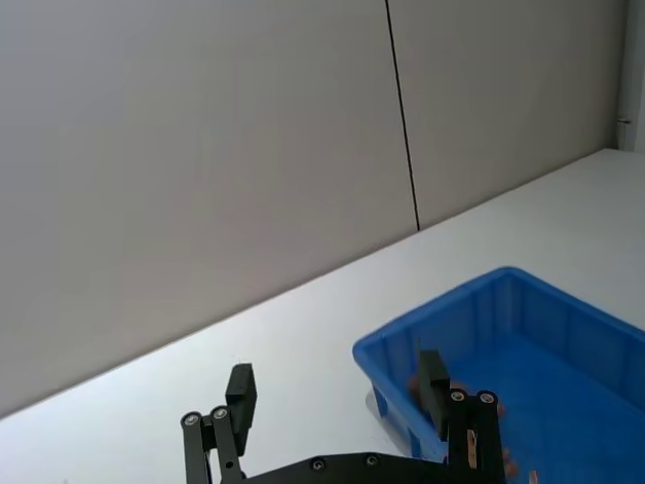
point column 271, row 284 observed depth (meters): 0.554
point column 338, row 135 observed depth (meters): 0.523
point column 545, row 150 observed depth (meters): 0.683
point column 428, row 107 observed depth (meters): 0.564
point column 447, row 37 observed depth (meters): 0.538
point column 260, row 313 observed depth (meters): 0.523
